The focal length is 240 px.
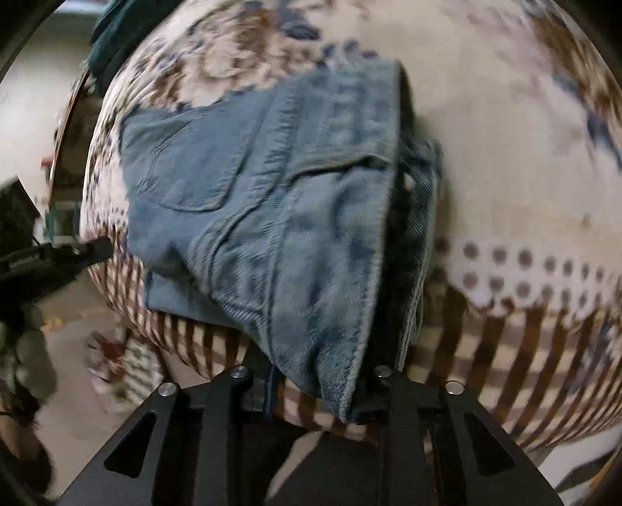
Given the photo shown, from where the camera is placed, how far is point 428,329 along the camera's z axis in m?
0.129

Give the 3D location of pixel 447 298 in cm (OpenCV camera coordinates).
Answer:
(8.0, 1.9, 12.3)

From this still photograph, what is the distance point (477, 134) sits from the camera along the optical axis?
0.332 ft

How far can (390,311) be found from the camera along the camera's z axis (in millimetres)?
106

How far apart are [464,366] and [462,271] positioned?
5.9 centimetres

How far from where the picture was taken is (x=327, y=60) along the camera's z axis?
0.140 metres

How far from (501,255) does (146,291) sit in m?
0.328

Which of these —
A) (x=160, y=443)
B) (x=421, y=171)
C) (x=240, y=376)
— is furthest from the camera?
(x=421, y=171)

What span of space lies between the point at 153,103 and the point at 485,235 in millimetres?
474

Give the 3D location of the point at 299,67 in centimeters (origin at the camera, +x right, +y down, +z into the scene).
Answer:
(-0.8, -16.7, 15.4)

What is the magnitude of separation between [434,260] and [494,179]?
0.203 feet

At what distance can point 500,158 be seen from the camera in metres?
0.096

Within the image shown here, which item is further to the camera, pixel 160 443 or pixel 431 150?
pixel 431 150

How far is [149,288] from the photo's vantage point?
23.2 cm

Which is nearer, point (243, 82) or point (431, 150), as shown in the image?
point (431, 150)

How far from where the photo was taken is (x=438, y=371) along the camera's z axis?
0.125 metres

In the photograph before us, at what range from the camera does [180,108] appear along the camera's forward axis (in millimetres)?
233
